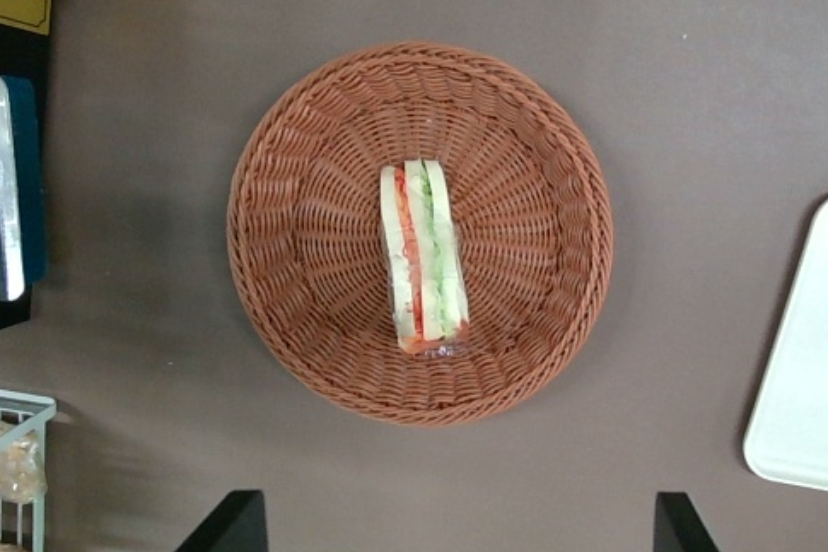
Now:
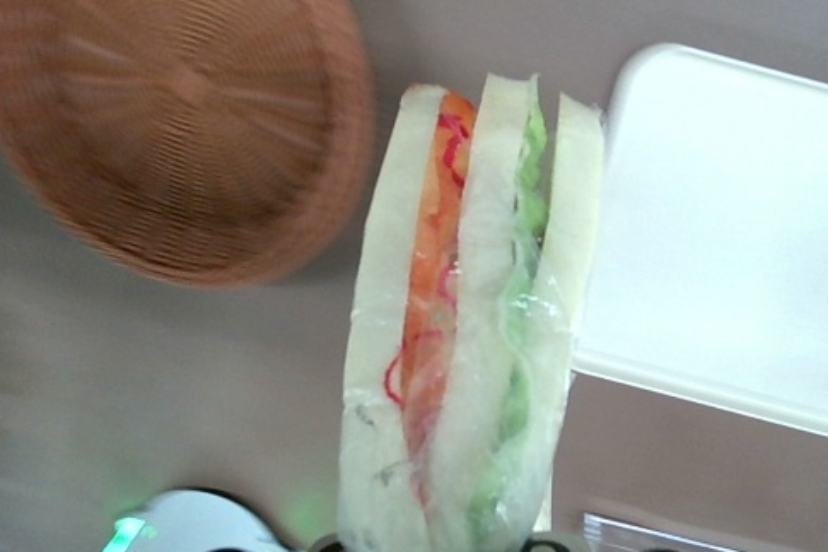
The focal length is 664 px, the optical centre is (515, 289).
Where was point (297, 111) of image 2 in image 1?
[524, 257]
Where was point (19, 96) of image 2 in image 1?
[266, 255]
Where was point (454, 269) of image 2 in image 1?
out of view
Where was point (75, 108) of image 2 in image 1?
[306, 263]
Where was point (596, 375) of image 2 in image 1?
[781, 481]
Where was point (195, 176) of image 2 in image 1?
hidden
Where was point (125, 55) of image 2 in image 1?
[363, 213]
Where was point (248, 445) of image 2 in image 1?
out of view
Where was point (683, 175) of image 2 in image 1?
out of view
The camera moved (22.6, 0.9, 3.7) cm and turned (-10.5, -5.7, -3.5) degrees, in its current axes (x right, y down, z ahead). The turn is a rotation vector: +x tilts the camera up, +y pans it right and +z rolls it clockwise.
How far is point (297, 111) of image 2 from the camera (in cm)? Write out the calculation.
Same point in image 1: (524, 257)
Lens distortion: small
With the camera's turn undone = (524, 257) rotated by (10.5, 5.7, 3.5) degrees = (597, 135)
Parallax in x = 597 - 297 = 300 px
Pixels from centre = 597 - 515 = 82 px
Depth = (focal length * move right - pixels from centre * move ahead) / parallax = (664 * 22.6 - 82 * 3.7) / 300 = (15006.4 - 303.4) / 300 = 14703 / 300 = 49.0 cm
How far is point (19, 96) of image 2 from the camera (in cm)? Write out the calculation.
Same point in image 1: (266, 255)
Lens distortion: small
With the camera's turn undone = (266, 255) rotated by (10.5, 5.7, 3.5) degrees = (339, 120)
Parallax in x = 339 - 19 = 320 px
Pixels from centre = 339 - 515 = -176 px
Depth = (focal length * move right - pixels from centre * move ahead) / parallax = (664 * 22.6 - (-176) * 3.7) / 320 = (15006.4 - (-651.2)) / 320 = 15657.6 / 320 = 48.9 cm
